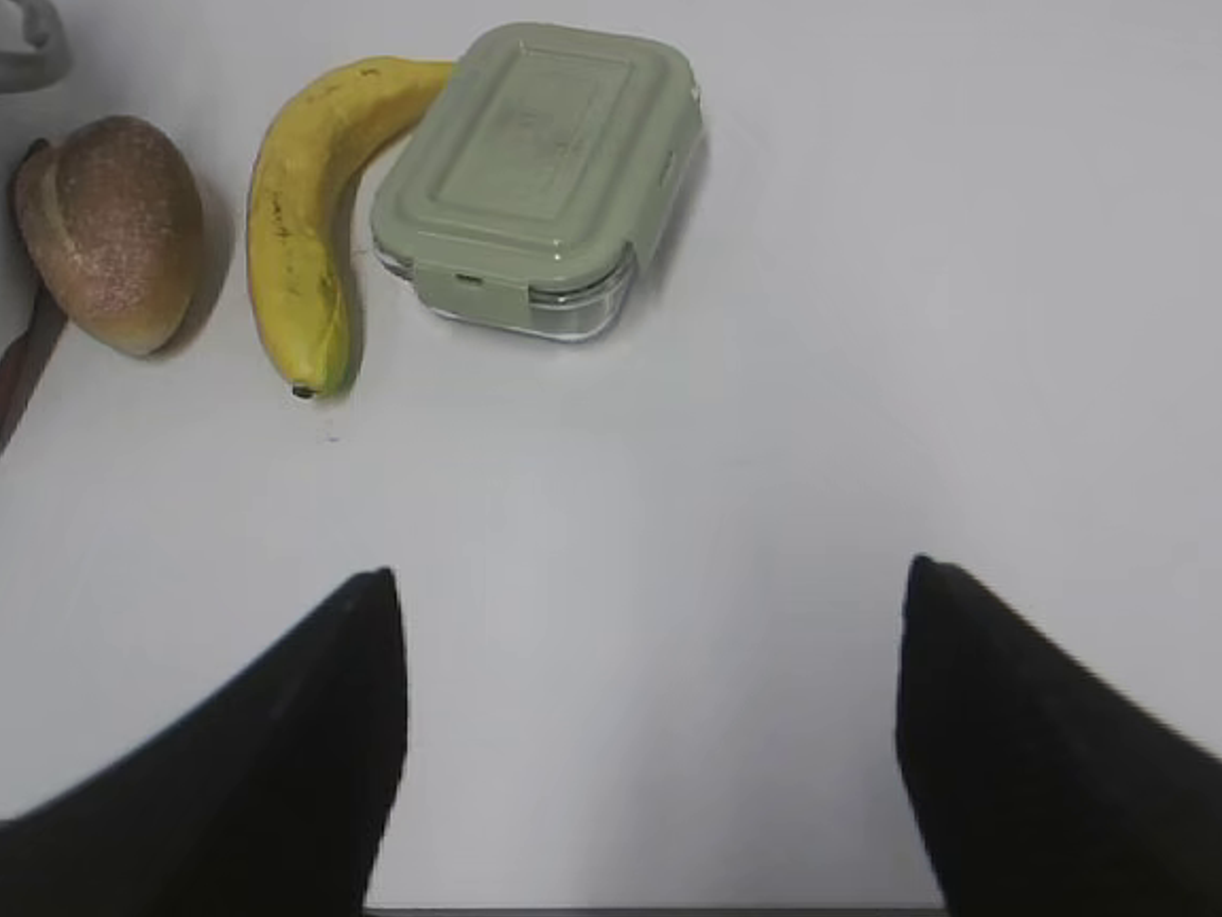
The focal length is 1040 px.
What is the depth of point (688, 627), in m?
0.355
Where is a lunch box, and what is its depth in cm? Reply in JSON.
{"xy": [539, 177], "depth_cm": 39.5}
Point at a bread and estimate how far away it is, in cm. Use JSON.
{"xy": [115, 232], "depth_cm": 39.9}
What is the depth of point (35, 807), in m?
0.335
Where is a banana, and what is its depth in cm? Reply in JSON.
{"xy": [306, 209], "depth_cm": 43.0}
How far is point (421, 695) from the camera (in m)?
0.348
